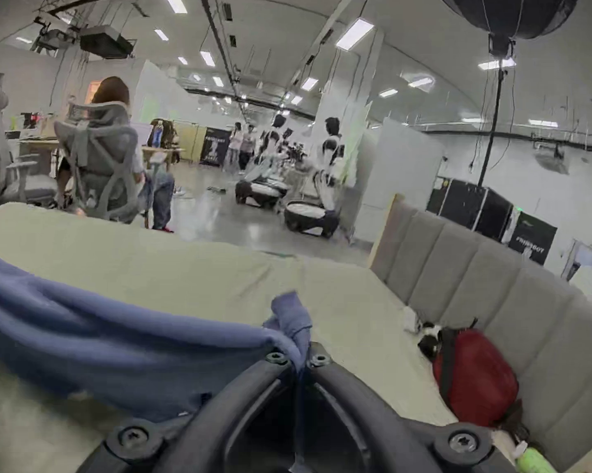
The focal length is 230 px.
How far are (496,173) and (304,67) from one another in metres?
6.16

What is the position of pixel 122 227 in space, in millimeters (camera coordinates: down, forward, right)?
(-42, 785, -705)

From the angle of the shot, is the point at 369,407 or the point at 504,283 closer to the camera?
the point at 369,407

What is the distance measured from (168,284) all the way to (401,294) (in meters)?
0.79

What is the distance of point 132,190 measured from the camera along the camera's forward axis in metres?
1.10

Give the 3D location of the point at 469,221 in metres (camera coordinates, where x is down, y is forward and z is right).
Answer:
(-0.266, 3.078, 2.784)

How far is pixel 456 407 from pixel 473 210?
3.75 meters

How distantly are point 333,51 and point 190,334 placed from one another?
7101 millimetres

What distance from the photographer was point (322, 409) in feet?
0.23

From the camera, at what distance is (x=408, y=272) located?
2.606ft

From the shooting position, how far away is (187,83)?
6.14 meters

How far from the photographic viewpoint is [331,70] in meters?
5.02

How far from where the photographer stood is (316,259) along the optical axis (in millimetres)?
1016

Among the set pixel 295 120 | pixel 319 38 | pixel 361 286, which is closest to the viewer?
pixel 361 286

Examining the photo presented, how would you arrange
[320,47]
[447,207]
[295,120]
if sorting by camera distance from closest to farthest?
[447,207]
[320,47]
[295,120]

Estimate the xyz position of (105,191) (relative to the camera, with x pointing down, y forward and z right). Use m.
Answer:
(-0.244, 0.964, -1.010)

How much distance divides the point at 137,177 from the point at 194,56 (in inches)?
272.82

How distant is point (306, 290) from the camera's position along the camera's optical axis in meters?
0.74

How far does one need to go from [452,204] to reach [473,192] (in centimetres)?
49.4

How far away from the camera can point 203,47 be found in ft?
16.13

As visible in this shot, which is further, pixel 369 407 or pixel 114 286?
pixel 114 286

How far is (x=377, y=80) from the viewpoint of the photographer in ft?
17.93

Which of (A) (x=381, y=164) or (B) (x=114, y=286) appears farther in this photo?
(A) (x=381, y=164)
